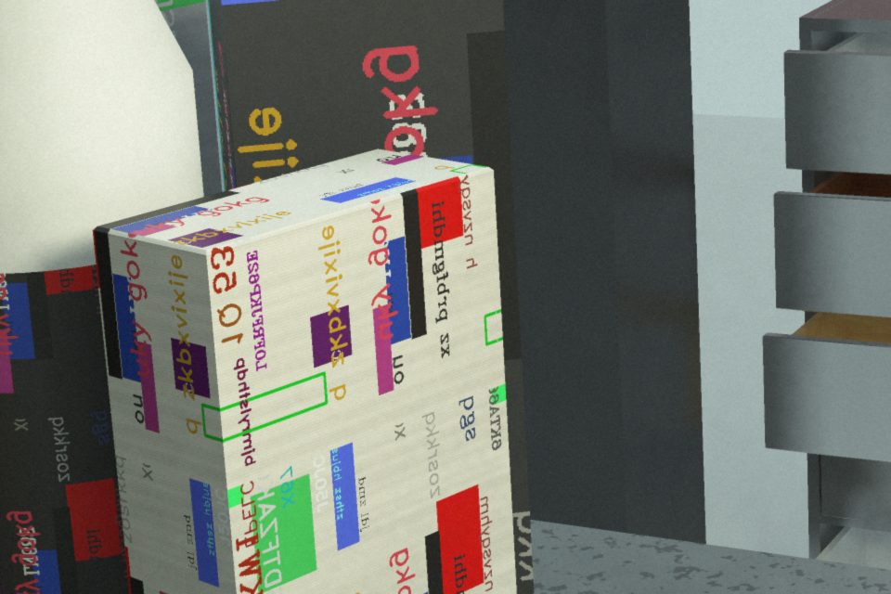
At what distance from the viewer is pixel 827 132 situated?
8.140 ft

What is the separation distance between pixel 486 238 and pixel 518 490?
10.2cm

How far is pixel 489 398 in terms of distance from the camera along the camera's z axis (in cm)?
57.8

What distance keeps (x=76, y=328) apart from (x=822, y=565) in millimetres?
284

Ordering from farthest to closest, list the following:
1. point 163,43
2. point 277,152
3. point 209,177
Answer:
point 209,177 → point 277,152 → point 163,43

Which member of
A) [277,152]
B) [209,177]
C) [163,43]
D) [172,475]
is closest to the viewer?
[172,475]

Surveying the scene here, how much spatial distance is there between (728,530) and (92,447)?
2.575 metres

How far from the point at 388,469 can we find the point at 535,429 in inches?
70.92

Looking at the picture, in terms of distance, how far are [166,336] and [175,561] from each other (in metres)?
0.053

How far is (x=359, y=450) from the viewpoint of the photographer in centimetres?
55.0

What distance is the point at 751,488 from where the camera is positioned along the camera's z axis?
3227 mm

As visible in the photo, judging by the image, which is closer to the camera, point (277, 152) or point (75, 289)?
point (75, 289)

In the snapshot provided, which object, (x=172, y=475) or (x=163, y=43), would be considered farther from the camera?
(x=163, y=43)

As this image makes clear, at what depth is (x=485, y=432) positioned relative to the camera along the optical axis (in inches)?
22.81

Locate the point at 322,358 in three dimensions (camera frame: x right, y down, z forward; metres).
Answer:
(-0.027, 0.014, 0.537)

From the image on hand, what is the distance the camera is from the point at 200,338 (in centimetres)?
51.6

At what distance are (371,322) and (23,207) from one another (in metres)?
0.083

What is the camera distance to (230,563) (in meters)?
0.528

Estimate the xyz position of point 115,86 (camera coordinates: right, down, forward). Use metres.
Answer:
(-0.075, -0.048, 0.552)

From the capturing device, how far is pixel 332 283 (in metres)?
0.536

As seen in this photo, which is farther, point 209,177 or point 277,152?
point 209,177

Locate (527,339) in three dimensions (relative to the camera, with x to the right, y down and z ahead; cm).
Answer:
(7.9, 4.0, 233.0)

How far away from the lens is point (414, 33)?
61.1 cm
